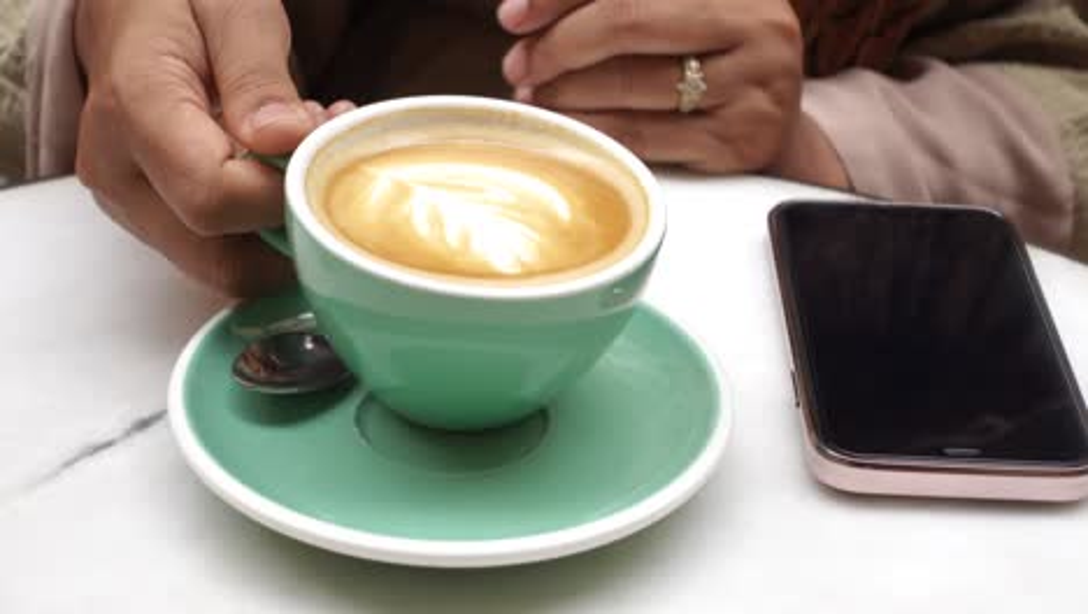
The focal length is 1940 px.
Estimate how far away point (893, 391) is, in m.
0.570
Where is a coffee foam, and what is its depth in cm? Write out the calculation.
Pixel: (477, 198)
Opposite edges: (310, 177), (645, 217)
Span in the image = sqrt((645 - 310)**2 + (217 - 177)**2) = 337 px
Real span ~ 9.2 cm
Distance = focal length * real span / span in the image = 1940 * 9.2 / 337 = 53.0 cm
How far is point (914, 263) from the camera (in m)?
0.642
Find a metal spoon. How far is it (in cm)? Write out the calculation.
Pixel: (289, 363)
Opposite edges: (233, 366), (342, 363)
Span in the image = sqrt((342 - 233)**2 + (366 - 363)**2) = 109 px
Real span ~ 3.1 cm
Distance = focal length * real span / span in the image = 1940 * 3.1 / 109 = 55.2 cm
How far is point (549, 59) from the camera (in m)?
0.705
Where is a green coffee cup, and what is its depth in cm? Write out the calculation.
Pixel: (442, 315)
Opposite edges: (289, 198), (610, 343)
Span in the image = sqrt((610 - 289)**2 + (343 - 198)**2) = 352 px
Real span ~ 9.1 cm
Distance = focal length * real span / span in the image = 1940 * 9.1 / 352 = 50.2 cm
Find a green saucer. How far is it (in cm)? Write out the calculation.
Pixel: (454, 473)
Opposite edges: (184, 454), (719, 454)
Span in the image = 719 - 184 = 535 px
Real span ~ 14.4 cm
Distance = focal length * real span / span in the image = 1940 * 14.4 / 535 = 52.2 cm
